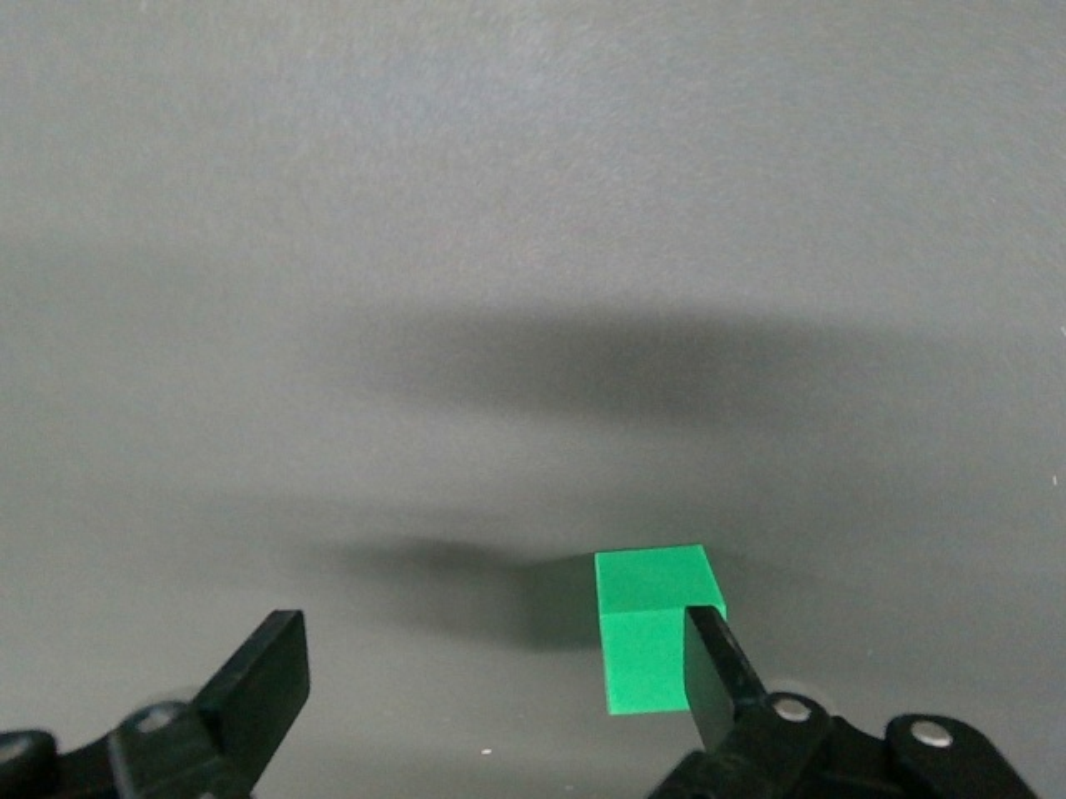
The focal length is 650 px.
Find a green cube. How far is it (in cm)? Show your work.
Location: (645, 586)
Opposite edges: (657, 547), (670, 710)
Size in the image = √((670 − 657)² + (710 − 547)²) = 164 px
Actual size ≈ 4.8 cm
Depth = focal length × actual size / size in the image = 650 × 4.8 / 164 = 19.0 cm
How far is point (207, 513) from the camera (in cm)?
21.4
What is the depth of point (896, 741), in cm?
9.6
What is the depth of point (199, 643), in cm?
23.0
